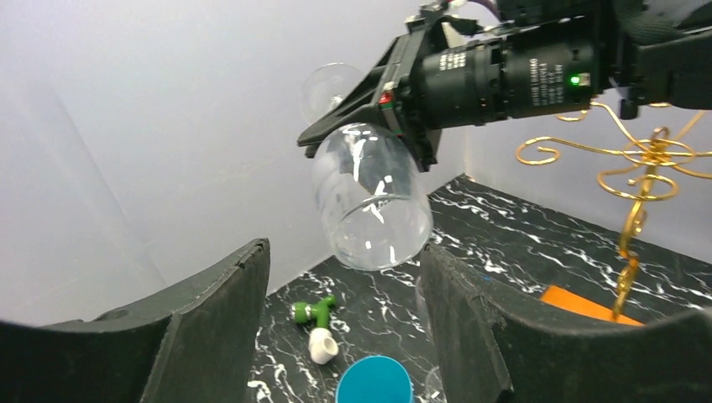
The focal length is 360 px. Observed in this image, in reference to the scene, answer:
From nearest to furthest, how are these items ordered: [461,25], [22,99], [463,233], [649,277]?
1. [461,25]
2. [22,99]
3. [649,277]
4. [463,233]

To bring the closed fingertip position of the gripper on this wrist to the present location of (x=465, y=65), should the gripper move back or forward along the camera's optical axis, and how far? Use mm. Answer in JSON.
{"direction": "forward", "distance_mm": 91}

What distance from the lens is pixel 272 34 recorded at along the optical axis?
24.48 inches

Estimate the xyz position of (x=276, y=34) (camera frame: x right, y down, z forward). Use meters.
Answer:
(-0.126, -0.295, 0.625)

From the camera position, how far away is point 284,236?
2.489ft

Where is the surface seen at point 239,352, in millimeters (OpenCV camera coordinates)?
(-33, 45, 109)

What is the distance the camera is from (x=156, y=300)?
0.09 m

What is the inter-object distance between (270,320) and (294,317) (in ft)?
0.21

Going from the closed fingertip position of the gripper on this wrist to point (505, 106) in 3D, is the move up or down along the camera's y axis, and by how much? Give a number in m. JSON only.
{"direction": "up", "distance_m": 0.083}

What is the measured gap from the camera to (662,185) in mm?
645

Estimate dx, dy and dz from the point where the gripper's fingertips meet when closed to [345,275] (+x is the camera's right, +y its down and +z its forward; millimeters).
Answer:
(-6, 134, 628)

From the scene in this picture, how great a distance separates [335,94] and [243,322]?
24.6 cm

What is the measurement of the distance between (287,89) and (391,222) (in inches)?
20.86

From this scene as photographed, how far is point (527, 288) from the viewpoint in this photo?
25.58 inches

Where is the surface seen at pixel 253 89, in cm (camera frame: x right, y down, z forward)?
(-16.8, -20.2, 63.2)

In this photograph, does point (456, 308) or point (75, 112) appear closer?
point (456, 308)

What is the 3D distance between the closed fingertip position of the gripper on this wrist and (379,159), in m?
0.09

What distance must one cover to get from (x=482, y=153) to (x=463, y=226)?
243mm

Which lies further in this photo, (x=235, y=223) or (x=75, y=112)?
(x=235, y=223)

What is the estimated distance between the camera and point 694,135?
1.903ft

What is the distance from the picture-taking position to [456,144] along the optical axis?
981 millimetres

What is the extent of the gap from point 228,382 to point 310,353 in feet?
1.74

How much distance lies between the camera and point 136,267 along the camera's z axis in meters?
0.61

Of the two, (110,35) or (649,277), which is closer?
(110,35)

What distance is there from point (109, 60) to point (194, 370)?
22.71 inches

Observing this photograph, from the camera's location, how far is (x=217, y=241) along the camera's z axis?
0.68 metres

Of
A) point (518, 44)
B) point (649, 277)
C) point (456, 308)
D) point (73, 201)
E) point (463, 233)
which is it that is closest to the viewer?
point (456, 308)
